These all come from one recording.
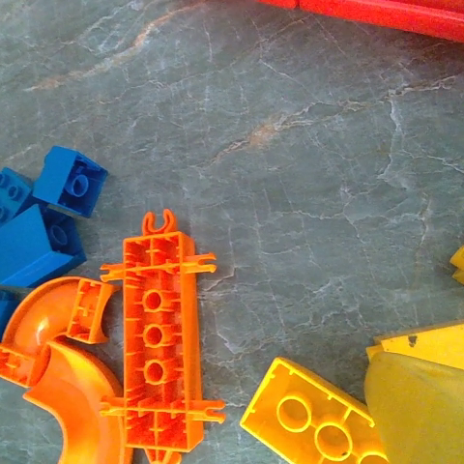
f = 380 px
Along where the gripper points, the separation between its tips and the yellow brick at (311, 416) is 3.1 cm.
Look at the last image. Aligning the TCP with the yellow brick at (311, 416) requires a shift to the right.
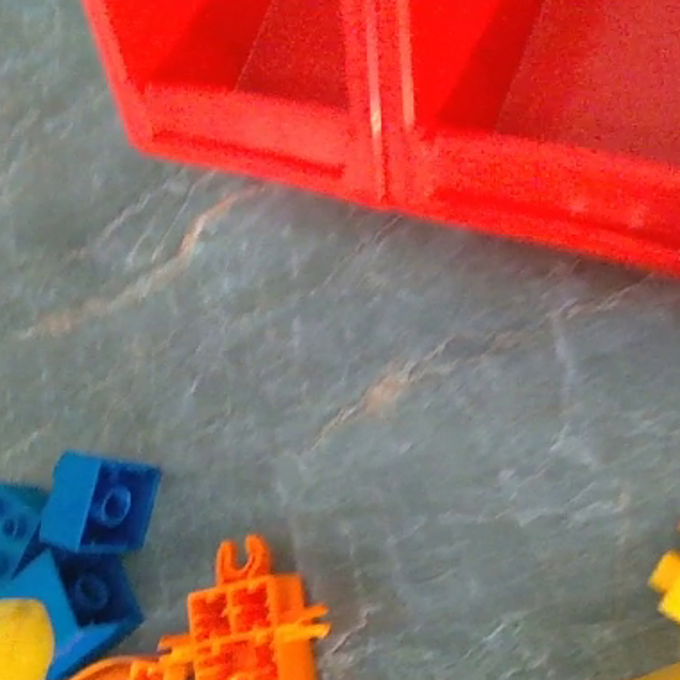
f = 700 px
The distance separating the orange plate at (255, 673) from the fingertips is 14.2 cm.
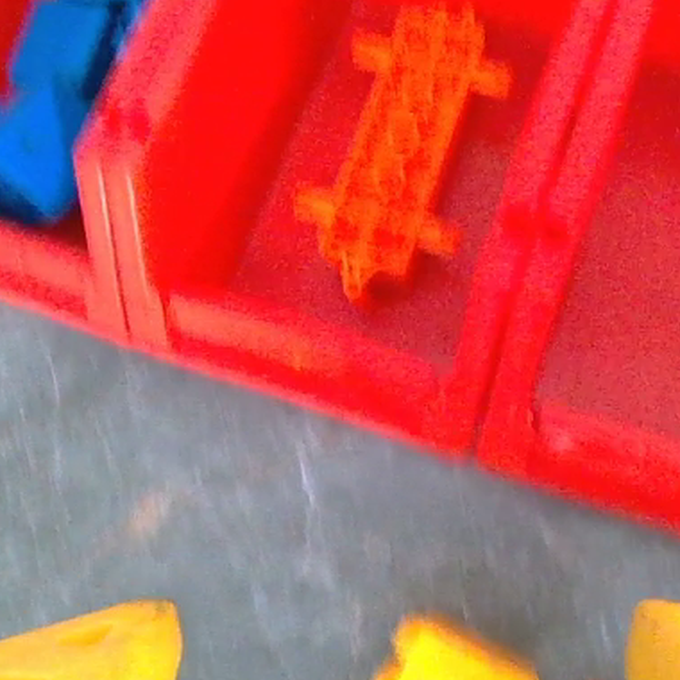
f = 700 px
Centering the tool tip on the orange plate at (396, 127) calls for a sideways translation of 0.3 cm to the left.
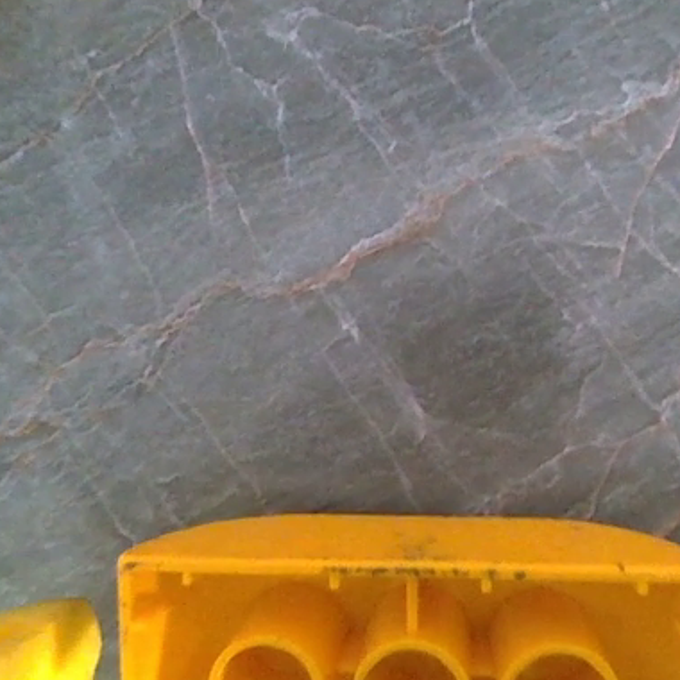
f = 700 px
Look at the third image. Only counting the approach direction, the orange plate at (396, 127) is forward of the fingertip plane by 19.1 cm.
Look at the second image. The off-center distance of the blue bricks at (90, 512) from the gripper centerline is 11.1 cm to the left.
